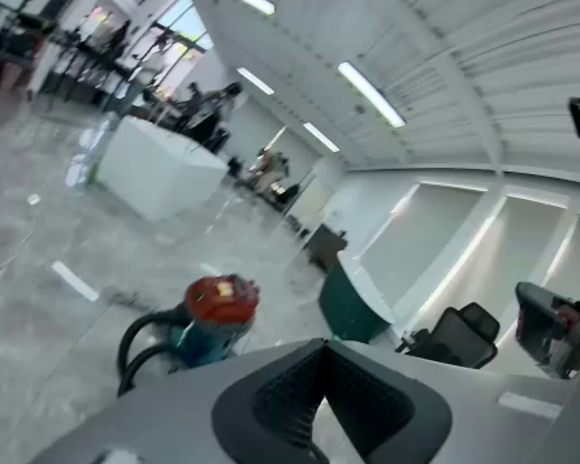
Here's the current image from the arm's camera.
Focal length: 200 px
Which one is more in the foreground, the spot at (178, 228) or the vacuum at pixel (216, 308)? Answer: It looks like the vacuum at pixel (216, 308) is nearer.
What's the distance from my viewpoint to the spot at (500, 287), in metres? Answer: 1.239 m, roughly.
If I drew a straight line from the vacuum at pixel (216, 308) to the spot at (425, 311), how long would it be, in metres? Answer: It's about 2.309 m.
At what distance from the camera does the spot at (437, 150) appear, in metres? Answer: Approximately 2.628 m.
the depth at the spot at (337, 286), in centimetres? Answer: 220.7 cm.
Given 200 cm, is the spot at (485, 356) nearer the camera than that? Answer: yes
